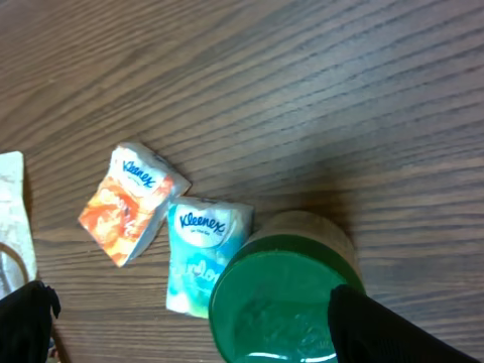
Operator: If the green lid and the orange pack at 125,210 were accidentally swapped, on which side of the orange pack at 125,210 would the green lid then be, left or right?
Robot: left
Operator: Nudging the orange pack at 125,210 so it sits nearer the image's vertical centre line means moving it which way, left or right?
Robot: right
